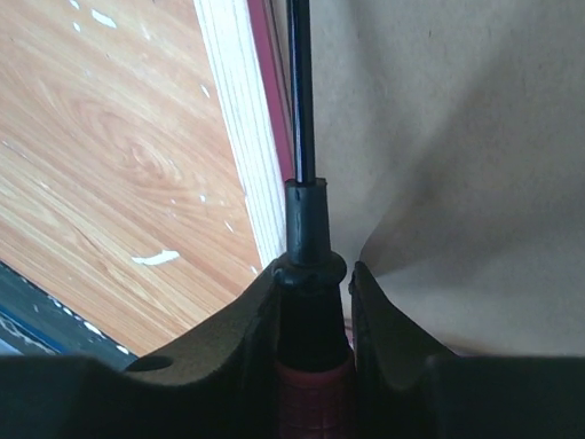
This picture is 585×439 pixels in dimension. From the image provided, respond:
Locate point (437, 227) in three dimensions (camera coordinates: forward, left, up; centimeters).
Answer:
(13.3, -4.0, -0.2)

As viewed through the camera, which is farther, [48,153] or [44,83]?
[48,153]

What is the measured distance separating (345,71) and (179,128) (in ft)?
0.228

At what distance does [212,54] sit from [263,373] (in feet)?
0.329

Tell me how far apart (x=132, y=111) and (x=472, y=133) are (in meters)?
0.116

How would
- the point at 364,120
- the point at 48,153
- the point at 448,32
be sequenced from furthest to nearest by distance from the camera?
the point at 48,153
the point at 364,120
the point at 448,32

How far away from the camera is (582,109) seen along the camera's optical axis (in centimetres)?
9.6

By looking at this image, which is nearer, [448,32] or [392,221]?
[448,32]

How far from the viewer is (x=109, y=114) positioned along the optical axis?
0.180 m

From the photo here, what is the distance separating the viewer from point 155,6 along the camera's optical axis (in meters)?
0.140

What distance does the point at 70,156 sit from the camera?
0.208 meters

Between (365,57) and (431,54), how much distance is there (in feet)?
0.053

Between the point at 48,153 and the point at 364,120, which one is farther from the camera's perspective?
the point at 48,153

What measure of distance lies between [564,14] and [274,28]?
0.069 meters

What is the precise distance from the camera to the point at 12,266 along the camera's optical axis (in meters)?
0.314

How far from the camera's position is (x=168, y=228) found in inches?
8.12

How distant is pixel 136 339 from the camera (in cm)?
29.4

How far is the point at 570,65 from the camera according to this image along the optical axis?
0.302 feet

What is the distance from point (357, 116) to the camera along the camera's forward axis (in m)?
0.125

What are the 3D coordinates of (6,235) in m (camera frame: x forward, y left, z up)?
(0.289, 0.157, -0.009)

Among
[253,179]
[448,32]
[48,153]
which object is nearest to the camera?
[448,32]

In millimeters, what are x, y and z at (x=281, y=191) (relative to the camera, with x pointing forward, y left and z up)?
(159, 3, 9)

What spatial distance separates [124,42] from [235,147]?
4.6 centimetres
